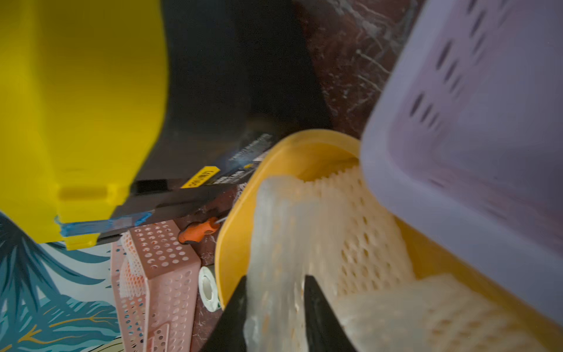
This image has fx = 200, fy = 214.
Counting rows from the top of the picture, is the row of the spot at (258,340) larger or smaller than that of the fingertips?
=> Larger.
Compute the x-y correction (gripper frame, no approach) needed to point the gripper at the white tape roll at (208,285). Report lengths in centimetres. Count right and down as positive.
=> (-9.4, 15.9)
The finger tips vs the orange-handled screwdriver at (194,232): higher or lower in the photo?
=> Lower.
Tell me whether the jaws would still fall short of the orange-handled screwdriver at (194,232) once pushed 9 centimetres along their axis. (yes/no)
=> Yes.
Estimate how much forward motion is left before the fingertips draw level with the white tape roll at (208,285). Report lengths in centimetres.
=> 11.4
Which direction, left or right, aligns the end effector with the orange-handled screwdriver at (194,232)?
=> left
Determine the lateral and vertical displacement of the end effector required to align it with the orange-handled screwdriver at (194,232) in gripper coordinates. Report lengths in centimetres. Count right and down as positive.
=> (-12.5, 11.8)
